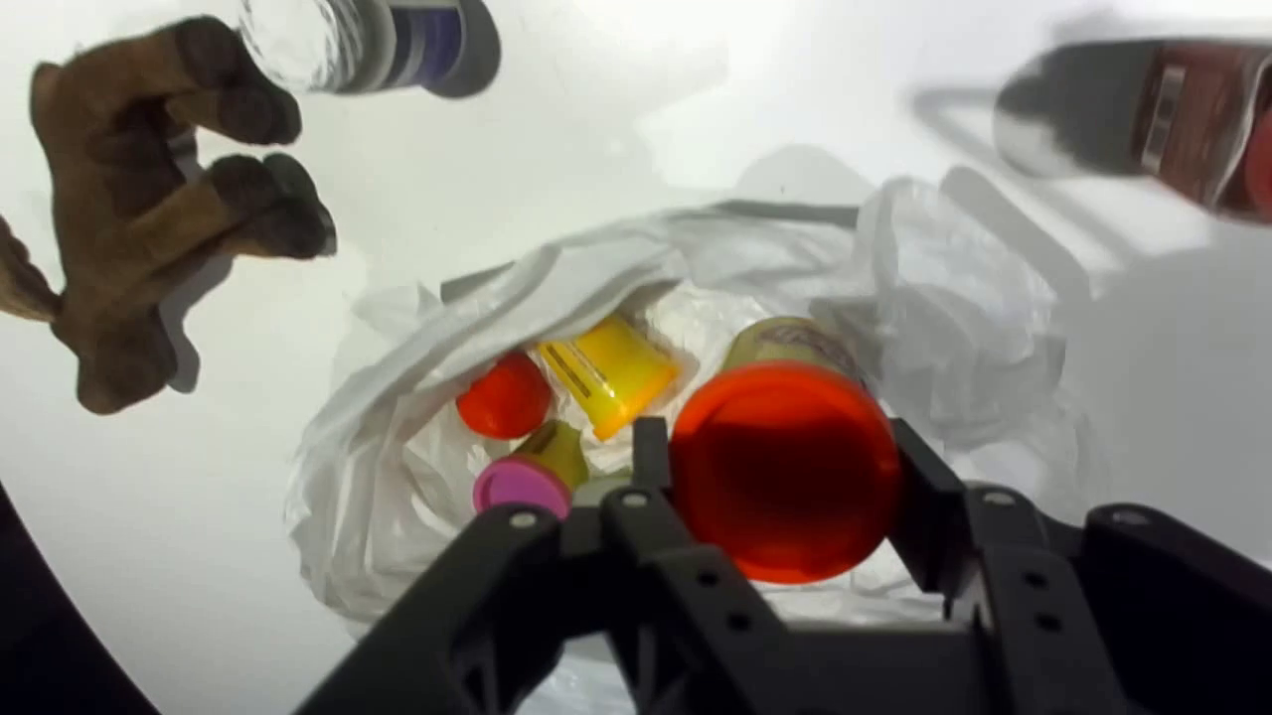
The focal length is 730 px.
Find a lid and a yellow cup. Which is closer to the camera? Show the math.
Lid: pixel (783, 448), depth ≈ 15.5 cm
Yellow cup: pixel (607, 363), depth ≈ 31.5 cm
Depths: 15.5 < 31.5
Answer: lid
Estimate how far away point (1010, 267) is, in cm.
22.5
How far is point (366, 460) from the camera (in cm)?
30.8
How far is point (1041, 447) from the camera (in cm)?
25.9
